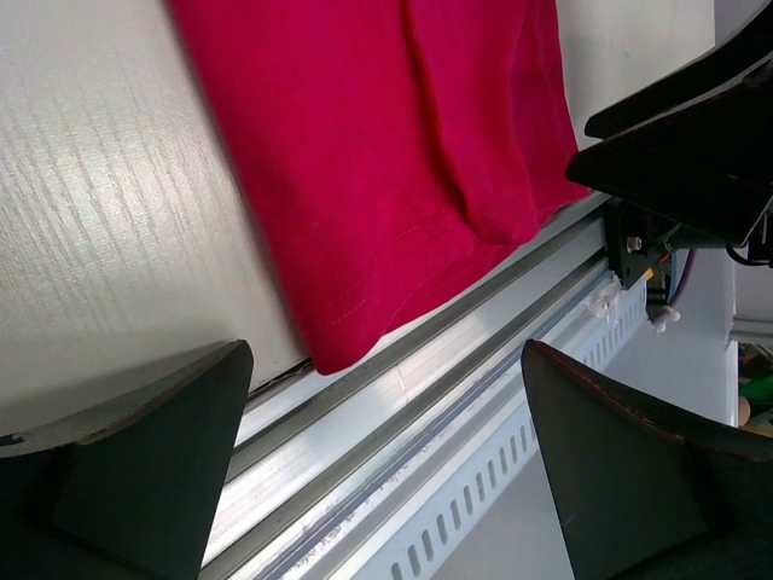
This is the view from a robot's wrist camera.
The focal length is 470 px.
does the gripper's pointing line pass within 1 cm of the magenta cloth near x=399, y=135 Answer: no
Along the approach axis only, how far from the fingertips to the magenta cloth? Answer: 8.3 cm
